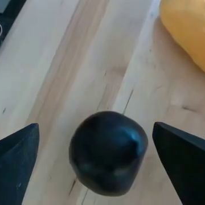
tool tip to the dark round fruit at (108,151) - 1.3 centimeters.
